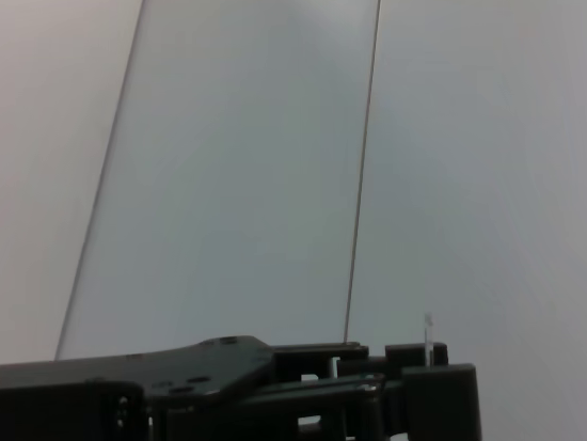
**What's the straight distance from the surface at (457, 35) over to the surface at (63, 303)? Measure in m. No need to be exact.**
approx 0.54 meters

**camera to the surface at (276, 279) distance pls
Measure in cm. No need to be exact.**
About 65 centimeters from the camera.

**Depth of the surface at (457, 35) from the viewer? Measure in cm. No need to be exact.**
63 centimeters, roughly.

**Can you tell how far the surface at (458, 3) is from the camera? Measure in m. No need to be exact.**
Somewhere near 0.64 meters.

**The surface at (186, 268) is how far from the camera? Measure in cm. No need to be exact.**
Estimated at 72 centimeters.

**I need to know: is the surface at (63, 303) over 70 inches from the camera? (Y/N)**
N

